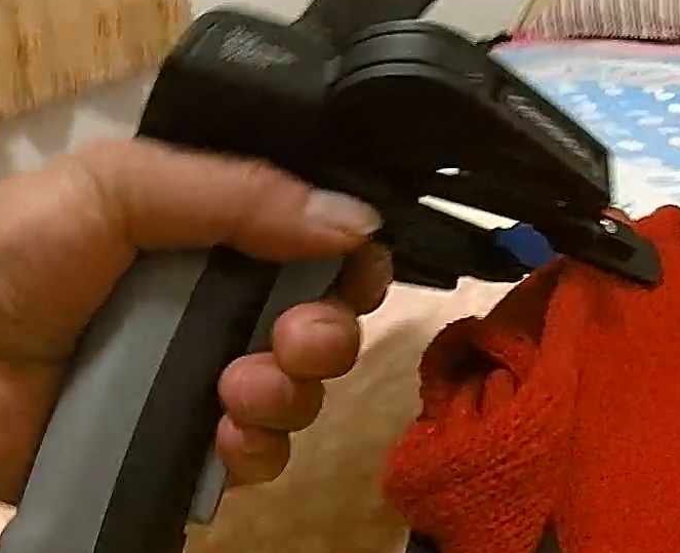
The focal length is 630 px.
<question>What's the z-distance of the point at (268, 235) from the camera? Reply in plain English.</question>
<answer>The picture puts the point at (268, 235) at a depth of 14.2 centimetres.</answer>
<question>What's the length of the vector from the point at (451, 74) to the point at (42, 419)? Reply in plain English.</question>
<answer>The point at (42, 419) lies at a distance from the point at (451, 74) of about 11.9 centimetres.</answer>
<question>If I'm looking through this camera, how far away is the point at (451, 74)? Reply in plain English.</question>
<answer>Measured from the camera, the point at (451, 74) is 13.5 centimetres away.</answer>
